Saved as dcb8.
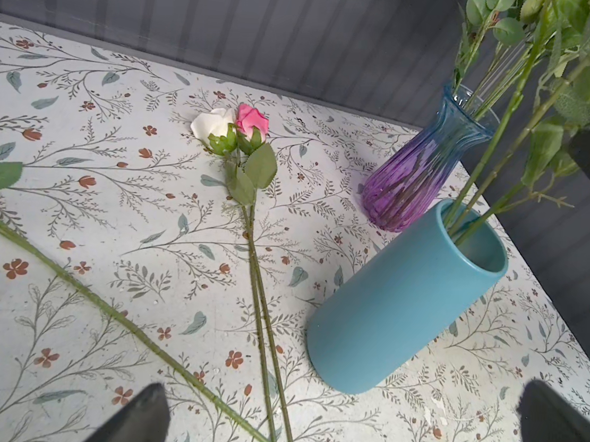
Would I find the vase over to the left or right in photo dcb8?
right

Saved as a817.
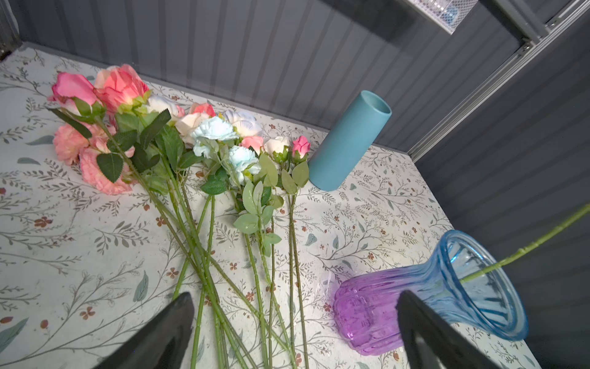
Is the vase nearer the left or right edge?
right

